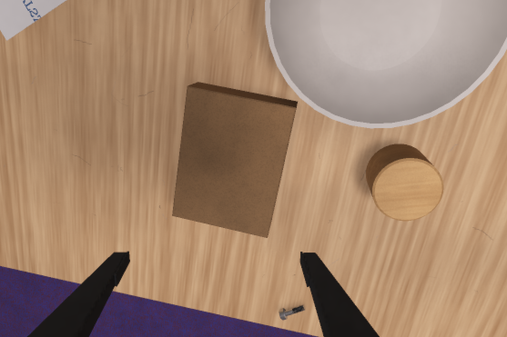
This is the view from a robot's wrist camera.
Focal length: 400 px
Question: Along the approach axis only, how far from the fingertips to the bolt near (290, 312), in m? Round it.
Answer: Approx. 0.14 m.

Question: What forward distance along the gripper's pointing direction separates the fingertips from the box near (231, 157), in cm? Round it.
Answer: Approx. 13 cm.

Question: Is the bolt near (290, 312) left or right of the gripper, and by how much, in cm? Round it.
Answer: Right: 5 cm.

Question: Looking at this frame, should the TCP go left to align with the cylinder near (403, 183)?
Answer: No.

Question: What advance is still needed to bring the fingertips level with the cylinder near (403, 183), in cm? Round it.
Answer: Approx. 10 cm.

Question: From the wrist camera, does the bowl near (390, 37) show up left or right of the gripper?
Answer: Right.

